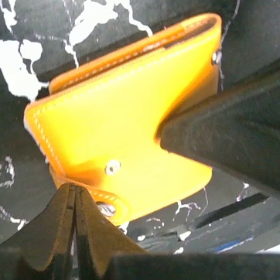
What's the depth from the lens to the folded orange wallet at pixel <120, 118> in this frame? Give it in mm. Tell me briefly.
Looks like 141 mm.

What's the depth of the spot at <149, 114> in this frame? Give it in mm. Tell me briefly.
Looks like 147 mm.

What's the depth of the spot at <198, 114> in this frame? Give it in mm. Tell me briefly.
Looks like 143 mm.

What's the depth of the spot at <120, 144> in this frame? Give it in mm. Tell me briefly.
Looks like 152 mm.

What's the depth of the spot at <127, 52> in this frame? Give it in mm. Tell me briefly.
Looks like 131 mm.

